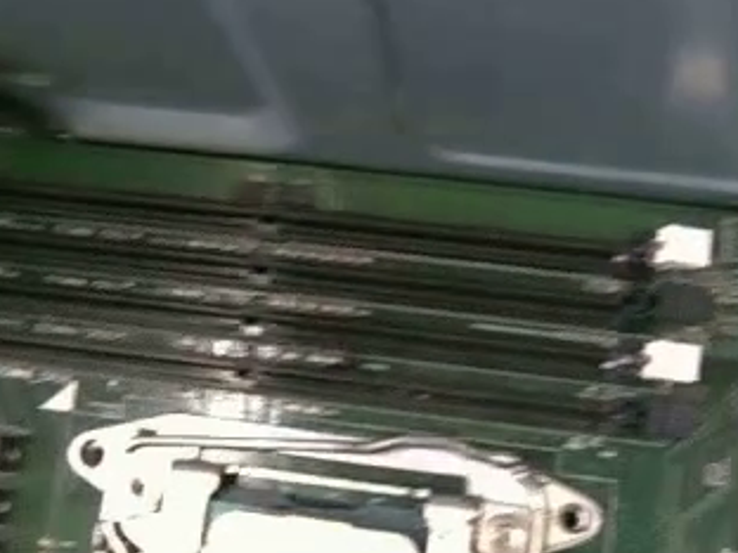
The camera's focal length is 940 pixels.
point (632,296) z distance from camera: 6.8 in
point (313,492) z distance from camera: 6.9 in
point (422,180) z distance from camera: 7.5 in
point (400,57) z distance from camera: 5.8 in
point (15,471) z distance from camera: 7.4 in
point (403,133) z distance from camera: 7.0 in
